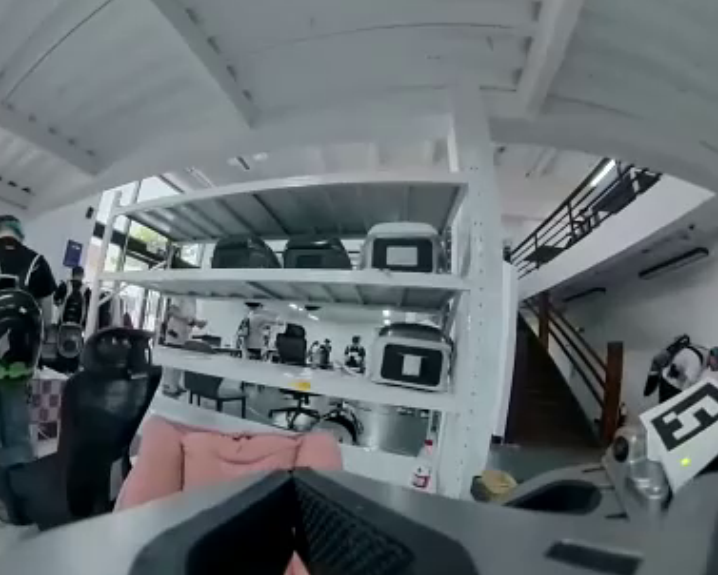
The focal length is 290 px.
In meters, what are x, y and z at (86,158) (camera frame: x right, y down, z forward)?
(-2.624, -1.434, 1.995)

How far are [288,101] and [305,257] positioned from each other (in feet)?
4.466

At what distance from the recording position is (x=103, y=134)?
1.838m

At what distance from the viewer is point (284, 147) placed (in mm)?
1910

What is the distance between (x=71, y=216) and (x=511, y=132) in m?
5.468

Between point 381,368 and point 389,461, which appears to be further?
point 389,461

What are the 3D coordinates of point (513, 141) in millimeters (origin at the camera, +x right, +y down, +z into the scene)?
(1048, -959, 1825)

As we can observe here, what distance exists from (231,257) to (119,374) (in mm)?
787

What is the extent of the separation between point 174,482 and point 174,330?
3.189m

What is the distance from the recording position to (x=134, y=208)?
4.282 feet

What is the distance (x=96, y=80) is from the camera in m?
1.305

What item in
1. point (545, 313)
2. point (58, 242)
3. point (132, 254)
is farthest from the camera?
point (545, 313)

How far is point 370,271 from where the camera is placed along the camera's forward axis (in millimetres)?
1063

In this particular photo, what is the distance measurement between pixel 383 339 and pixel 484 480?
0.746 metres

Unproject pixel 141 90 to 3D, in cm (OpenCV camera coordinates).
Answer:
(-147.0, -153.2, 153.5)

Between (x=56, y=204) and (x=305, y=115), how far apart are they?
3373 mm

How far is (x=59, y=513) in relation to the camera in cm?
42.4

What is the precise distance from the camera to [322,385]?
3.238 feet

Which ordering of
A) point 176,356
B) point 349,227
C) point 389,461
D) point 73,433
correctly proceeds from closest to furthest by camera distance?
point 73,433, point 176,356, point 389,461, point 349,227

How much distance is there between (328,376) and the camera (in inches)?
46.57

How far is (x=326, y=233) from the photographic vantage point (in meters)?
1.723

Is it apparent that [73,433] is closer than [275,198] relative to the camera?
Yes

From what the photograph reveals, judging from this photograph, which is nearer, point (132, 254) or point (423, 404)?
point (423, 404)
